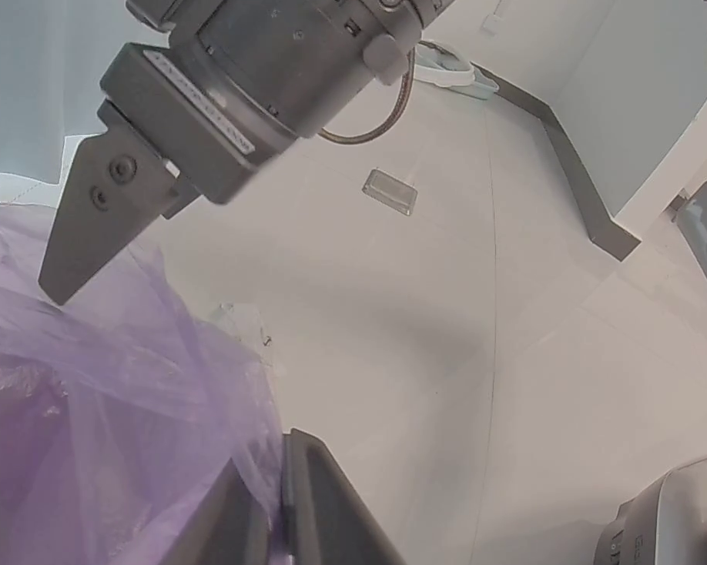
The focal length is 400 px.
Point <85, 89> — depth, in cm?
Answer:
46.2 cm
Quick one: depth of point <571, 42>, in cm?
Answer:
162.5 cm
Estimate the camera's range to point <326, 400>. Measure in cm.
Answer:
54.0 cm
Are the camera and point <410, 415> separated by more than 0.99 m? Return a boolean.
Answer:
false
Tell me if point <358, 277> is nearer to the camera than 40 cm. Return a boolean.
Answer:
false
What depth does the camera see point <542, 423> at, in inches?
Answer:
25.9 in
